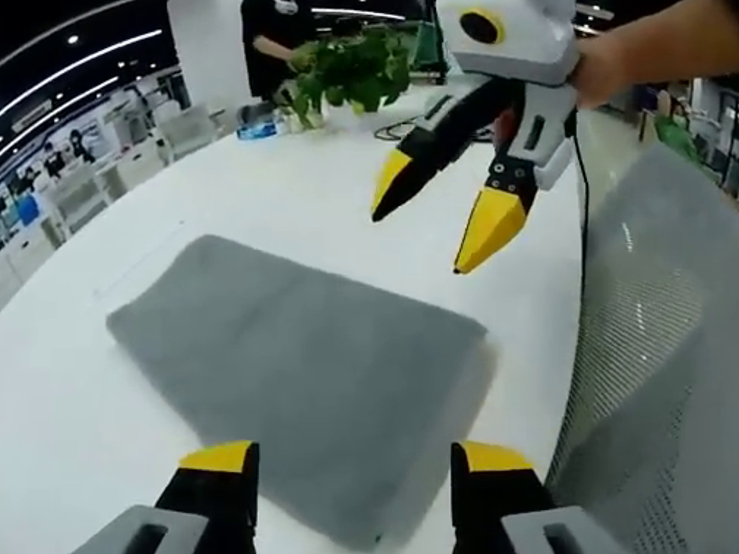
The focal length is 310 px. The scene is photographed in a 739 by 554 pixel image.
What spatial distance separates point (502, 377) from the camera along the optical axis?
0.670 feet

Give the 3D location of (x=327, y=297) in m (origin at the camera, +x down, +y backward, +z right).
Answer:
(0.018, -0.277, -0.038)

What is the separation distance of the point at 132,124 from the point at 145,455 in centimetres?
357.7

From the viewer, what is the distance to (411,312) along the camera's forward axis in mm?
257

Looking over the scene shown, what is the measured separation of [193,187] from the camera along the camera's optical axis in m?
0.617

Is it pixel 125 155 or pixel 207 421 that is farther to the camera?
pixel 125 155

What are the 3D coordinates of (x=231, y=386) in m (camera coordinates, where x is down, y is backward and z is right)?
(0.085, -0.218, -0.110)

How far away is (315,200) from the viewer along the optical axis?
45.2cm

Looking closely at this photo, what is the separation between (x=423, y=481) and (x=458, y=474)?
0.097 metres

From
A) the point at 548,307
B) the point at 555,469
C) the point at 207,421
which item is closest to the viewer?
the point at 555,469

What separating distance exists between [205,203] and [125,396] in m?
0.408

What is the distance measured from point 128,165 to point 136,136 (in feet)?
2.804

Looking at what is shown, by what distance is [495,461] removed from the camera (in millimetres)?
80

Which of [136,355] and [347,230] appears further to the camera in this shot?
[347,230]

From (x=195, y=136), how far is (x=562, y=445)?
10.030 feet

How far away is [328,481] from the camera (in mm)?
157

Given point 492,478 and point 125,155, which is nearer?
point 492,478

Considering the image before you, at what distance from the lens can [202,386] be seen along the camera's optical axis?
0.723 feet

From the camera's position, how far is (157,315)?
0.294 metres

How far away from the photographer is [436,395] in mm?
198

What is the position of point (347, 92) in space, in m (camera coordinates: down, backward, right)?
(-0.451, -0.661, -0.053)

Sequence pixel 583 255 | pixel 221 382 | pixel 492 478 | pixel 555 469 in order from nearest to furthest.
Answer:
pixel 492 478 → pixel 555 469 → pixel 221 382 → pixel 583 255
